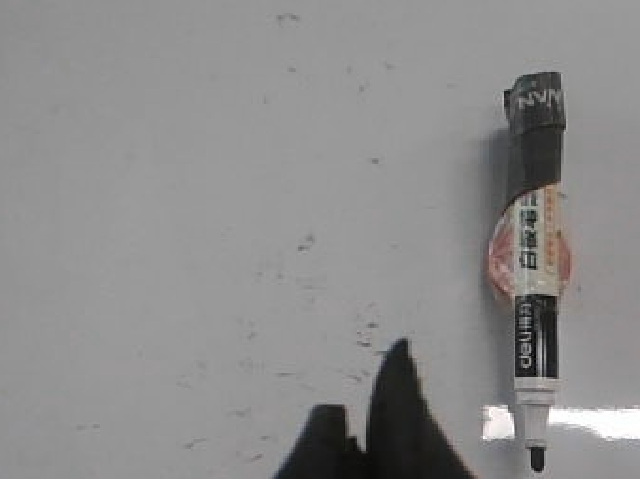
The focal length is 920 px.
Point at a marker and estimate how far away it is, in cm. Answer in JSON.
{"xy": [529, 251], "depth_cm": 31.7}
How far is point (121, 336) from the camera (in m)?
0.34
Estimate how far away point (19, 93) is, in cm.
36.6
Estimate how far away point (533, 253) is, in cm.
31.7
